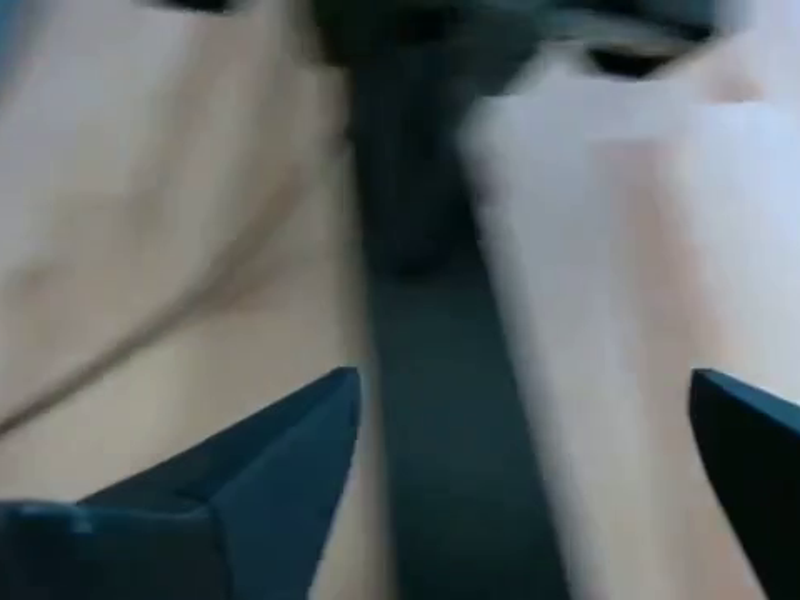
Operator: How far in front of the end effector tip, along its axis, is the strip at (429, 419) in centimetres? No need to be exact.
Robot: 8
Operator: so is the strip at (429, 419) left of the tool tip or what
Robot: yes
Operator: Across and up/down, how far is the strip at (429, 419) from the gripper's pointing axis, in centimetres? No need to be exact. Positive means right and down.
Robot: [-3, 6]
